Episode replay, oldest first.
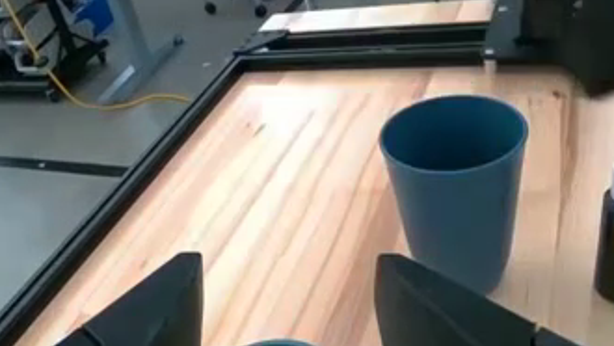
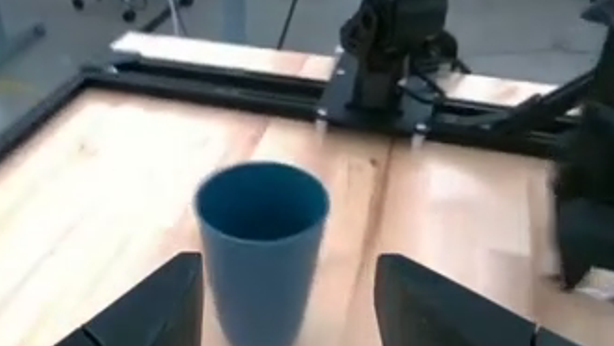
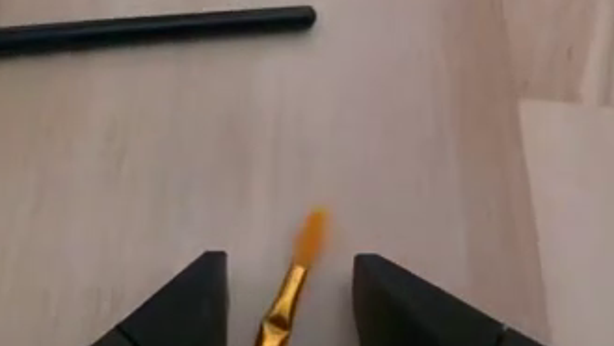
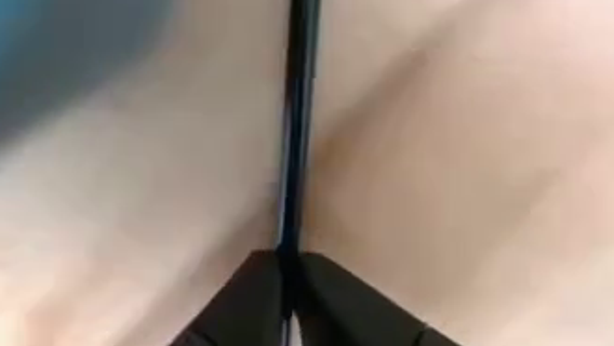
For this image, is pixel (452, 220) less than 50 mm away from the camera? Nope
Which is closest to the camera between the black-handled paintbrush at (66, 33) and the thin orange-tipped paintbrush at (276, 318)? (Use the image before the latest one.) The thin orange-tipped paintbrush
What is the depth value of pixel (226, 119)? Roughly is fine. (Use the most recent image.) 93 mm
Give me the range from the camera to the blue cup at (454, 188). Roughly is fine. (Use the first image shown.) 362 mm
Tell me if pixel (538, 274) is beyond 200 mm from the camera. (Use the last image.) Nope
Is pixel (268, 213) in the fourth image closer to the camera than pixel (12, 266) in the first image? Yep
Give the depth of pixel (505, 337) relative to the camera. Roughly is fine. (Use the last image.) 101 mm
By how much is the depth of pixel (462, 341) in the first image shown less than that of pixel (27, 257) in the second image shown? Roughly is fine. 434 mm
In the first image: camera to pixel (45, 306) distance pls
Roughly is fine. 514 mm
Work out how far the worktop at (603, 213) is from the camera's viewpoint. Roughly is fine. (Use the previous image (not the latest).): 131 mm
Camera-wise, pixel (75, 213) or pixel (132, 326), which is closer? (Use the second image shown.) Pixel (132, 326)
